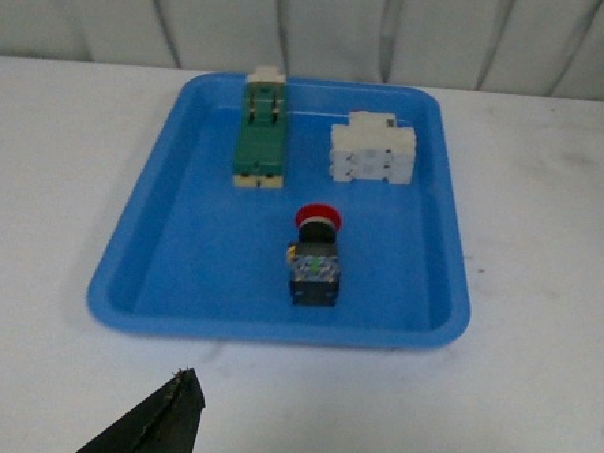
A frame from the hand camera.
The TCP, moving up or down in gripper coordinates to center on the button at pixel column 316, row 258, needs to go 12.7 cm down.
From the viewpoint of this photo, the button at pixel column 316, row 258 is 39.9 cm away.
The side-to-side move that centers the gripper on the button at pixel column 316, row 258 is 4.3 cm to the left.
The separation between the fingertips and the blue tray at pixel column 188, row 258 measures 36.4 cm.
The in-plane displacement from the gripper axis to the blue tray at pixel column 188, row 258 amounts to 14.8 cm to the left and 14.3 cm down.
